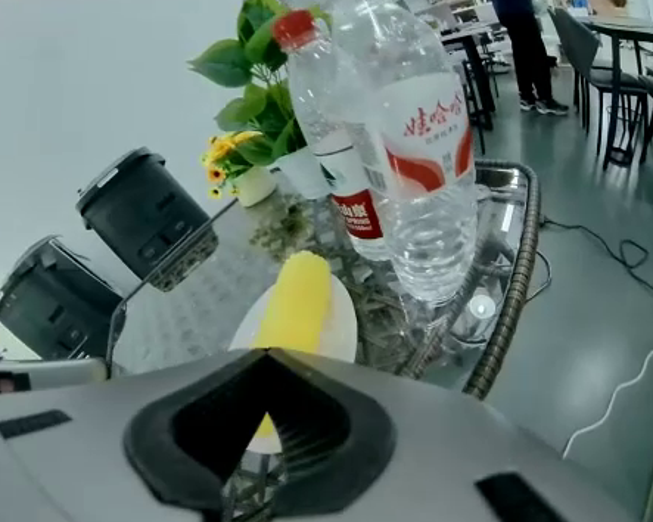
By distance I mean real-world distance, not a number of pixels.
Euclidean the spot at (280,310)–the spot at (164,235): 1200 millimetres.
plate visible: Yes.
